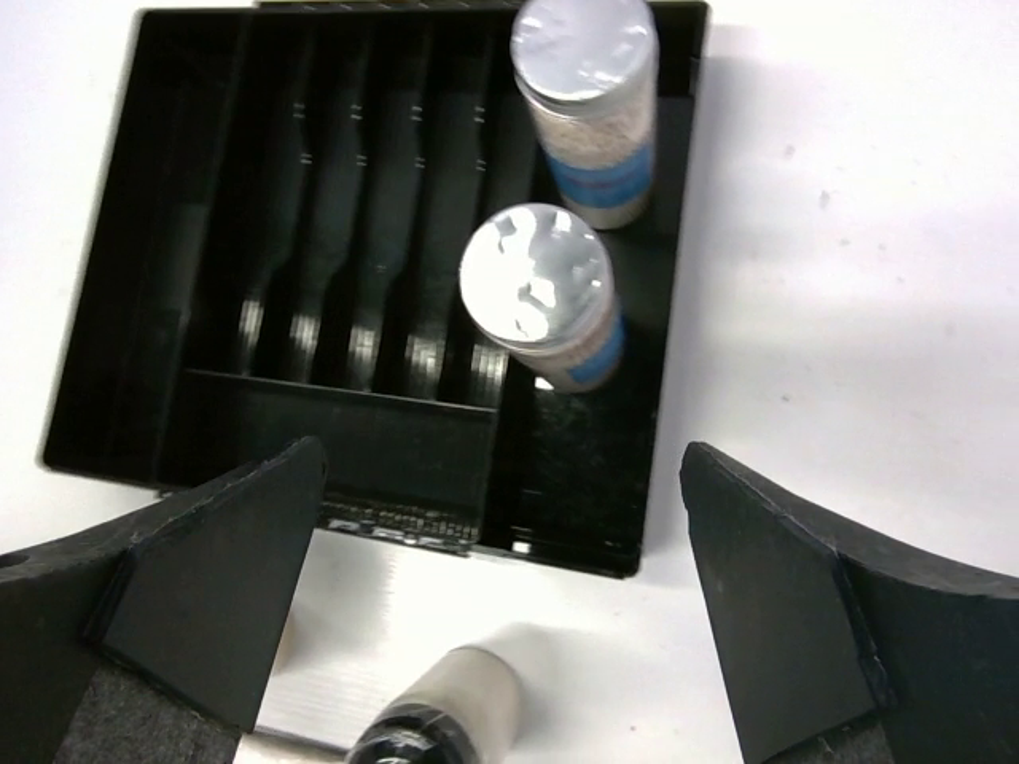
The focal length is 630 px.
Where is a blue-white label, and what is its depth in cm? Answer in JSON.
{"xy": [610, 187], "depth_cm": 32.9}
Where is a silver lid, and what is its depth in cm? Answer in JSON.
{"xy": [535, 269], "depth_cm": 24.0}
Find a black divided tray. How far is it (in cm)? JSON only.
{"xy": [312, 158], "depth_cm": 42.8}
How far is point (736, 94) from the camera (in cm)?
39.0
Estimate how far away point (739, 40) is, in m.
0.394
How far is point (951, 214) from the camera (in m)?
0.356
